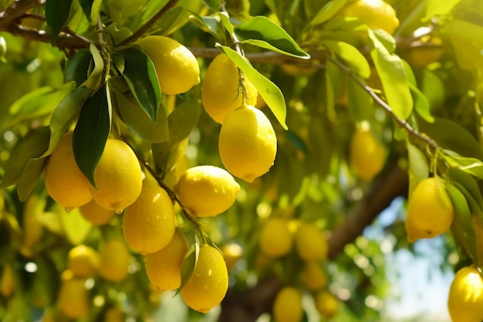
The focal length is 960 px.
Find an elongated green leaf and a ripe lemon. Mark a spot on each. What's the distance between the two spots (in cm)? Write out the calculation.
Elongated green leaf: pixel (92, 132), depth ≈ 104.5 cm
Ripe lemon: pixel (66, 176), depth ≈ 106.8 cm
Difference in the image plane ≈ 5.8 cm
Depth difference = 106.8 − 104.5 = 2.3 cm
Total distance = √(difference in the image plane² + depth difference²) = √(5.8² + 2.3²) = 6.2 cm
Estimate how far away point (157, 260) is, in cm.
118.2
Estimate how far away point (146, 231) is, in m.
1.120
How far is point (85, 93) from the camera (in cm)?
108.5
